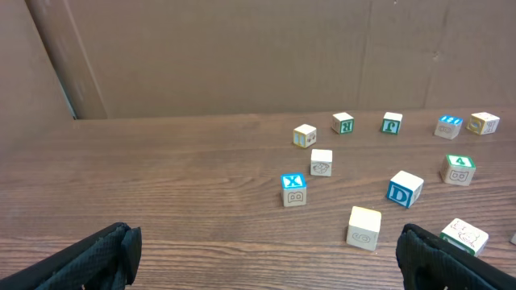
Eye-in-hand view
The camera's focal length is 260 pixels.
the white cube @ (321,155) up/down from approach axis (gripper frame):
11 centimeters down
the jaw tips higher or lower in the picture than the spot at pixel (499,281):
higher
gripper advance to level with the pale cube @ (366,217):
15 centimeters
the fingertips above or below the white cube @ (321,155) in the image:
below
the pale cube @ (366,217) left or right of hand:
right
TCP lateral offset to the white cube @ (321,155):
9 centimeters right
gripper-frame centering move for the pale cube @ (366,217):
12 centimeters right, 12 centimeters down
